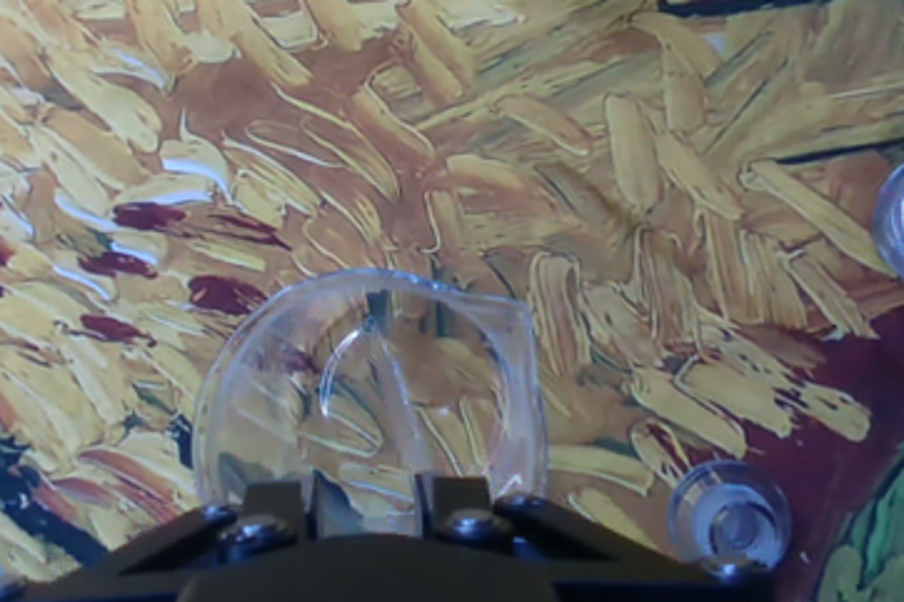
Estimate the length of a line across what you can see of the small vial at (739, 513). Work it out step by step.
Real span: about 3.7 cm
Opposite edges: (670, 510), (790, 516)
Span in the image = sqrt((790 - 670)^2 + (516 - 510)^2) = 120 px
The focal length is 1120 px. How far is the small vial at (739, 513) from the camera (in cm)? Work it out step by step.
Distance = focal length * real span / span in the image = 1120 * 3.7 / 120 = 34.5 cm
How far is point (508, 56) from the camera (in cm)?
38.3
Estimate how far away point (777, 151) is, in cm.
37.2
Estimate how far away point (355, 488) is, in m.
0.374
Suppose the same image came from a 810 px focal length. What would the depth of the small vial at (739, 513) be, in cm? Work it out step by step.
Distance = focal length * real span / span in the image = 810 * 3.7 / 120 = 25.0 cm
